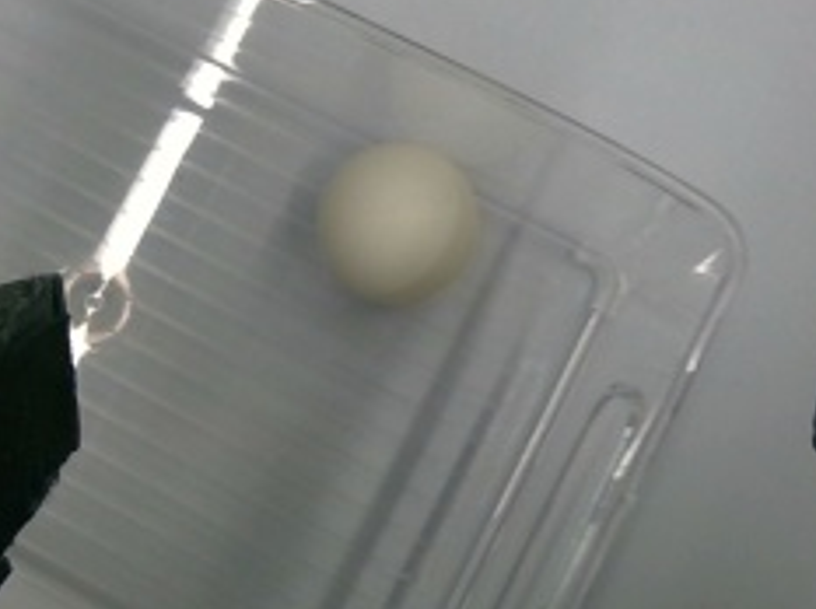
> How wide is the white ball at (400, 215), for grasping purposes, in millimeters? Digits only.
38
